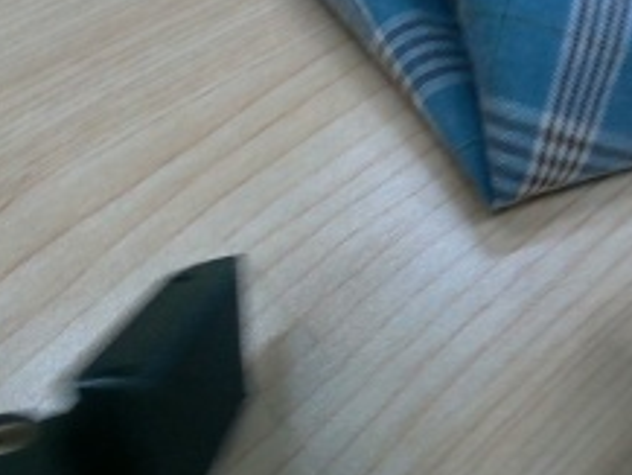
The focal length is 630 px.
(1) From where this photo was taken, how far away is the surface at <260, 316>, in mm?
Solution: 114 mm
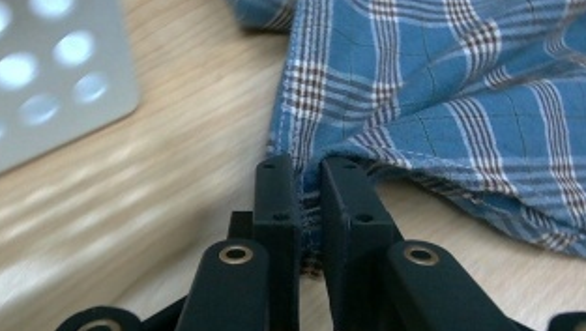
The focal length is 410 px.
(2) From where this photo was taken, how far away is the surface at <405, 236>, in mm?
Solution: 121 mm
